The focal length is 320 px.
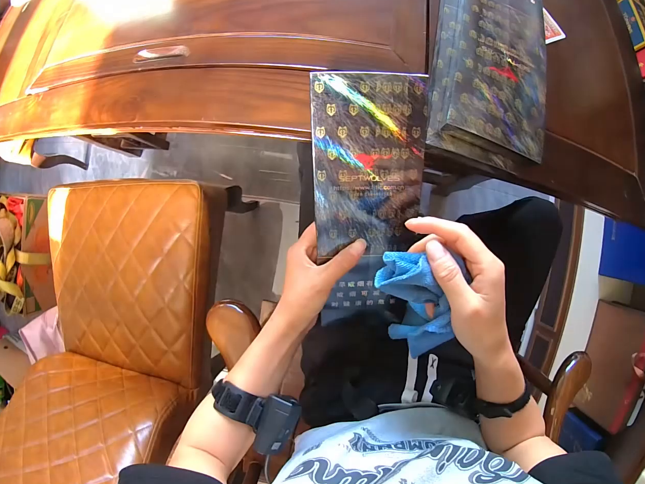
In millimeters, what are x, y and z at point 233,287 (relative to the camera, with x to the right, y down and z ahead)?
(-298, 153, 1025)

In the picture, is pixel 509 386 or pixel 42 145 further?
pixel 42 145

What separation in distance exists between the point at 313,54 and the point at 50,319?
3.253 ft

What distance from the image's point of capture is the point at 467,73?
0.237 meters

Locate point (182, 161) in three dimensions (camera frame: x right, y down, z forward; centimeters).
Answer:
(-51.2, -29.5, 104.9)

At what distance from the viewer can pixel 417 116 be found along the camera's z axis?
254 millimetres

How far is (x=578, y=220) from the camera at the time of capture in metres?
0.825

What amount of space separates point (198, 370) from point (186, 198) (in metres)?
0.353

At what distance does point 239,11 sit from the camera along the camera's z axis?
0.294 m

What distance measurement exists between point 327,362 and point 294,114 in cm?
32.6

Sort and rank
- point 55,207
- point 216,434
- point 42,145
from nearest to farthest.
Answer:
point 216,434 → point 55,207 → point 42,145

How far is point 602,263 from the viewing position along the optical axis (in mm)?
782

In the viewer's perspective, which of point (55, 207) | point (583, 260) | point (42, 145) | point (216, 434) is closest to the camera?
point (216, 434)

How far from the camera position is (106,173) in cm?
101.6

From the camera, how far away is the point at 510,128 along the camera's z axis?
0.238m

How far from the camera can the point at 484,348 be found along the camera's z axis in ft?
0.731

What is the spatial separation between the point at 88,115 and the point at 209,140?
71.0 centimetres

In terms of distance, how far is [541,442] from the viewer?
24.1 centimetres

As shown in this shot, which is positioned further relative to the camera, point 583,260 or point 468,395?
point 583,260

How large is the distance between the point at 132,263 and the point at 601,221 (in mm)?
1388

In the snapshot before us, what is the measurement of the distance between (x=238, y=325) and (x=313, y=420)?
0.168m

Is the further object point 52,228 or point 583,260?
point 583,260

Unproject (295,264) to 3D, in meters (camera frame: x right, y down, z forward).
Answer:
(-0.028, 0.024, 0.335)
